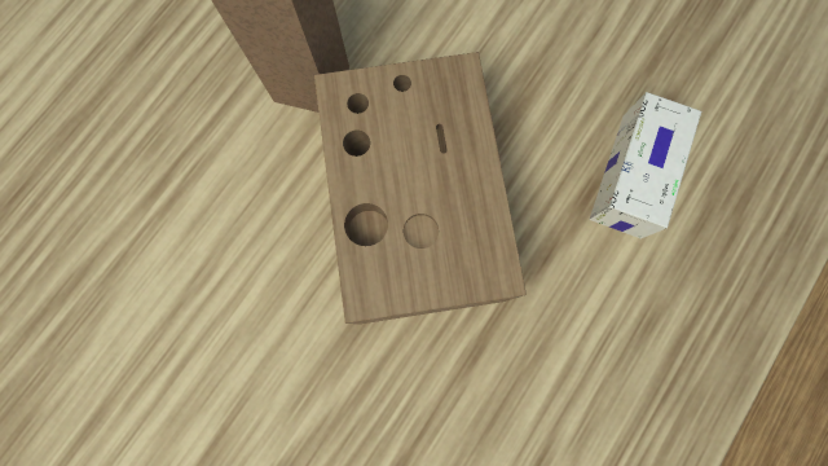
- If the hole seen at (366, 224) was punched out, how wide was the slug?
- 26 millimeters.
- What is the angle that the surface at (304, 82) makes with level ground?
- 90°.
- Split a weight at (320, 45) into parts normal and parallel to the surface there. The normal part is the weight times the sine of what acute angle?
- 0°.
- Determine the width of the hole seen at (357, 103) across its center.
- 14 millimeters.
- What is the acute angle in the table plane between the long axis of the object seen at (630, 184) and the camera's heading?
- 21°.
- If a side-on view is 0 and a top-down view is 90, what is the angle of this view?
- 79°.
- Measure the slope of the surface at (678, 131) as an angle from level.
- 0°.
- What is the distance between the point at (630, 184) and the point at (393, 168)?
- 164 millimeters.
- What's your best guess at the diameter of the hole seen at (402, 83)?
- 12 millimeters.
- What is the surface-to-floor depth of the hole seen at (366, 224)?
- 19 millimeters.
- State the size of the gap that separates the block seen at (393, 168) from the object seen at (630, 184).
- 75 millimeters.
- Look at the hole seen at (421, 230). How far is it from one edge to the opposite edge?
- 21 millimeters.
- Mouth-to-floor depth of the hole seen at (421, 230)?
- 4 millimeters.
